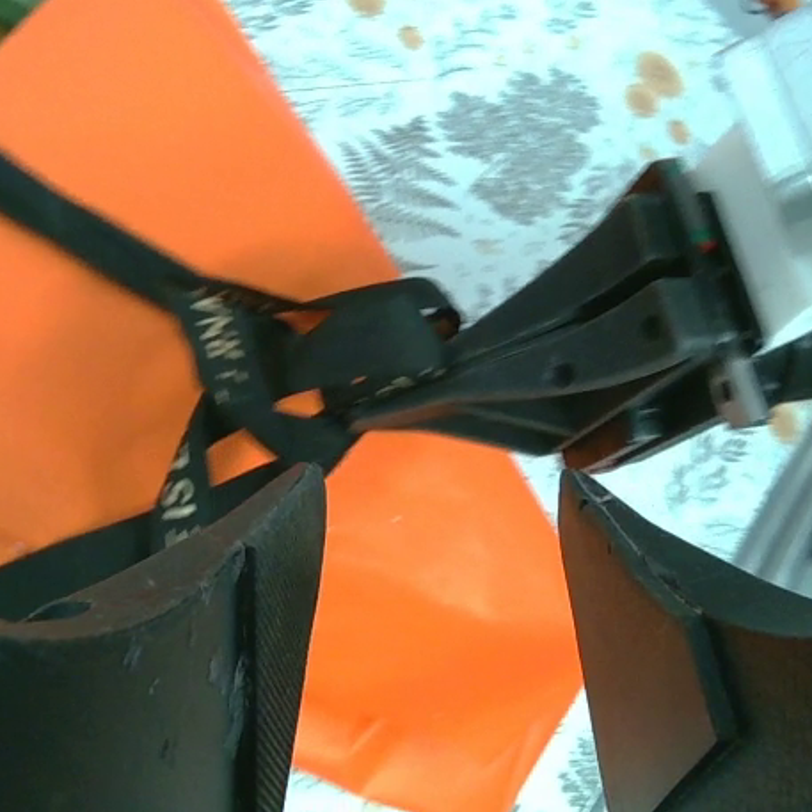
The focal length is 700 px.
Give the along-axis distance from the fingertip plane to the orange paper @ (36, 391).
8.8 centimetres

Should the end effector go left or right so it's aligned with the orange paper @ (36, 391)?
left

